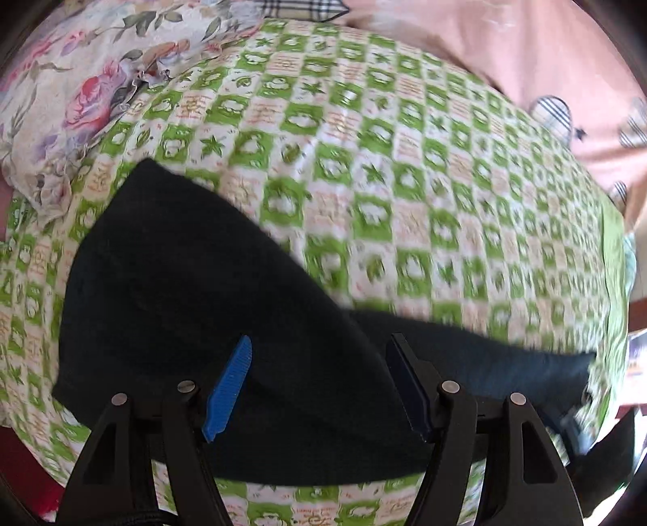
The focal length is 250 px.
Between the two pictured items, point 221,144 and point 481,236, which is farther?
point 481,236

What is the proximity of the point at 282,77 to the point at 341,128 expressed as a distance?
0.331ft

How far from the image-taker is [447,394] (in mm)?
68

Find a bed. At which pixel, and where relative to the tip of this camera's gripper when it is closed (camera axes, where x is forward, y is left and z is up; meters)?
[424,181], offset (0.107, -0.114, 0.131)

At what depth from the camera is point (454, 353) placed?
0.19m

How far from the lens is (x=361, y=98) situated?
0.23 metres

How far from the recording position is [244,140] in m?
0.20

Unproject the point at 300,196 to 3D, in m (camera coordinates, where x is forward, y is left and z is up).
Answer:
(0.209, 0.015, 0.065)

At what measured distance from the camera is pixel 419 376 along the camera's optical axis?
0.08 meters

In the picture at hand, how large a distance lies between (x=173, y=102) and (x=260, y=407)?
1.007ft

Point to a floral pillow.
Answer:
(72, 80)

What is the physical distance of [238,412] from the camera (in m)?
0.15

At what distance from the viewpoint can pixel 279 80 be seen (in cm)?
22.0

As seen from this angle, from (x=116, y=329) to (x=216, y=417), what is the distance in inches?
5.96

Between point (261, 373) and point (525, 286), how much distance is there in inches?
12.87

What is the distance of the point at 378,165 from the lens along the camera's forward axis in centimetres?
22.9

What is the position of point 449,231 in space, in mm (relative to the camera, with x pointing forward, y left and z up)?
(233, -138, 42)

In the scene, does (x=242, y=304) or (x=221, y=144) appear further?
(x=221, y=144)

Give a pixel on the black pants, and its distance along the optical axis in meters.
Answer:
(226,324), 0.163 meters

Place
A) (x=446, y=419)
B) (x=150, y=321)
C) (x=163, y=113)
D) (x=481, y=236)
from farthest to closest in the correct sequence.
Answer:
(x=481, y=236) → (x=163, y=113) → (x=150, y=321) → (x=446, y=419)
